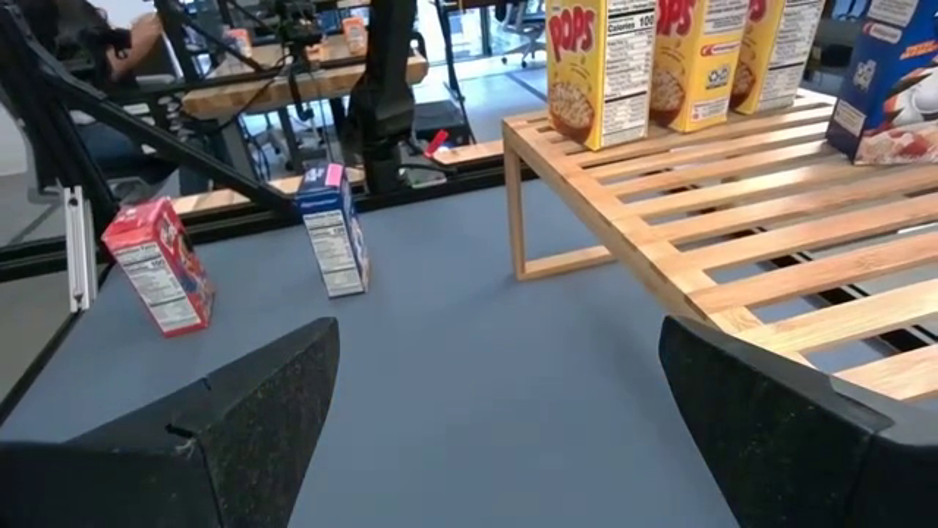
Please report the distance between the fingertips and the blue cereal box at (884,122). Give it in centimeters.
28.5 centimetres.
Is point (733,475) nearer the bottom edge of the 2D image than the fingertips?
Yes.
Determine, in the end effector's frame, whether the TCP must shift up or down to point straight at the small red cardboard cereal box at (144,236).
Down.
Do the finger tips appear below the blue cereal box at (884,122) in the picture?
Yes.
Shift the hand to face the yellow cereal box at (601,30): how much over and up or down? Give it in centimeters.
Right: 7.1 centimetres and up: 8.6 centimetres.
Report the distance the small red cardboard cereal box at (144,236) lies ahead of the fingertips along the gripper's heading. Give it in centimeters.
30.9 centimetres.
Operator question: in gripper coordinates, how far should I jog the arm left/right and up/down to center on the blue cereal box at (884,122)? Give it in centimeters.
Right: 22.1 centimetres and up: 3.5 centimetres.
